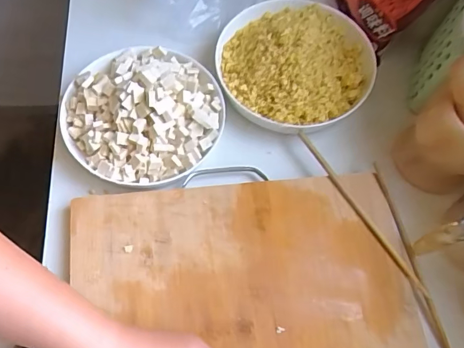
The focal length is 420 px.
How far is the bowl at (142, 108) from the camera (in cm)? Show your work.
Edges: (59, 116), (225, 116)
Physical size ≈ 20.2 cm
Apparent size = 225 − 59 = 166 px
Depth = focal length × physical size ÷ apparent size = 420 × 20.2 ÷ 166 = 51.1 cm
